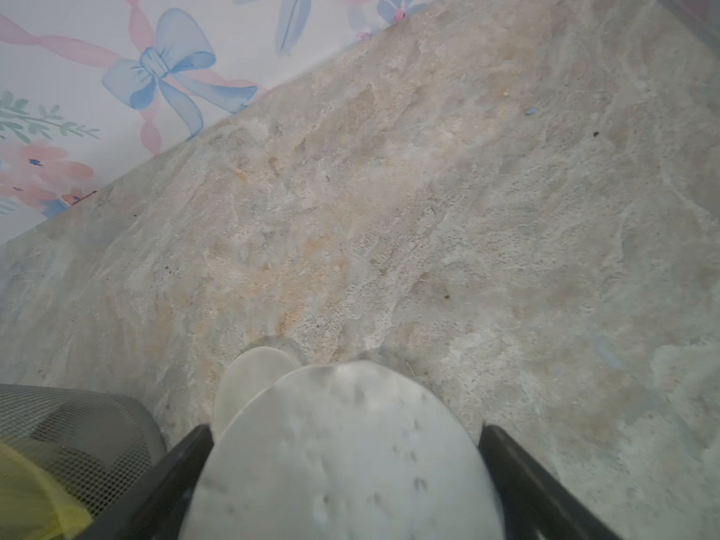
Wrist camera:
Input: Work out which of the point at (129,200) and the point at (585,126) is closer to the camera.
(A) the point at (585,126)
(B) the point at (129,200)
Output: A
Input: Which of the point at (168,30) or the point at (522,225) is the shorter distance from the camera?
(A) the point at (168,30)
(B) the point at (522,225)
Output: B
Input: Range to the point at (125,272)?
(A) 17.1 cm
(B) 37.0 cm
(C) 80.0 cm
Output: B
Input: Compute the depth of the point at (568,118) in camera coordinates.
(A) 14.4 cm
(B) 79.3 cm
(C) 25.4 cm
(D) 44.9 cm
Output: C
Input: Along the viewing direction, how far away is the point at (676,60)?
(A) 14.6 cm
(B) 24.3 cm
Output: B
